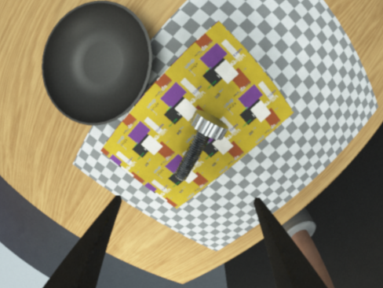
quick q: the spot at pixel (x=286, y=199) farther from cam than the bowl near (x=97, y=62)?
yes
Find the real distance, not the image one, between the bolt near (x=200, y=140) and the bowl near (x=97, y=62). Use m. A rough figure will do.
Estimated: 0.17 m.
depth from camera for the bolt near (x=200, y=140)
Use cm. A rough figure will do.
The bolt near (x=200, y=140) sits about 19 cm away.
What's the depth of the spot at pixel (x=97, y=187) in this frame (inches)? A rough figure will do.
It's about 12 in away.
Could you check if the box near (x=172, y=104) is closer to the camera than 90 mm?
no
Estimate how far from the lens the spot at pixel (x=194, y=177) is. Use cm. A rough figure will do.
I'd say 24 cm.
